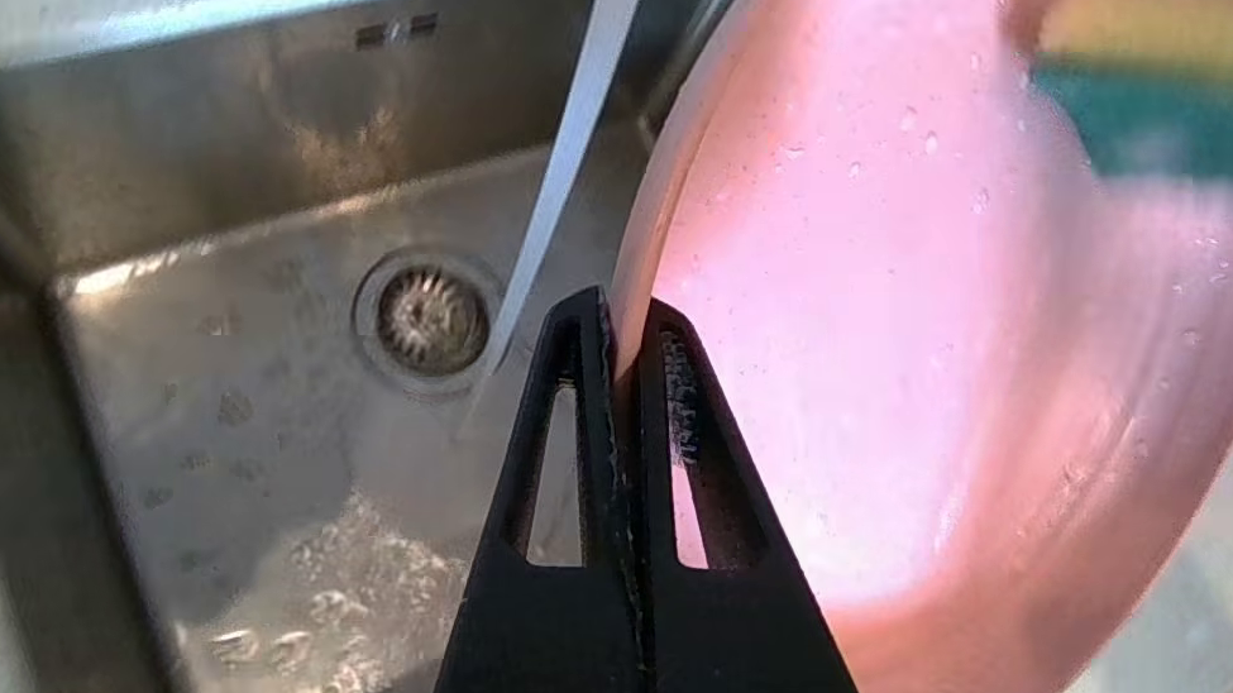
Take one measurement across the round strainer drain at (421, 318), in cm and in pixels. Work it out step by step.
Physical size ≈ 11.1 cm
Opposite edges: (406, 388), (437, 251)
Size in pixels = √((437 - 406)² + (388 - 251)²) = 140 px
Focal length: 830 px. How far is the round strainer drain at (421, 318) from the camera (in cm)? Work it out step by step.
Distance from the camera = focal length · physical size / size in pixels = 830 · 11.1 / 140 = 65.8 cm
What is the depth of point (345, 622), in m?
0.531
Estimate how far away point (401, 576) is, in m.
0.550
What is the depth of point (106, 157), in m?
0.463
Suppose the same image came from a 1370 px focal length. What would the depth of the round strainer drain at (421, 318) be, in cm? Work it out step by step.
Distance from the camera = focal length · physical size / size in pixels = 1370 · 11.1 / 140 = 108.6 cm
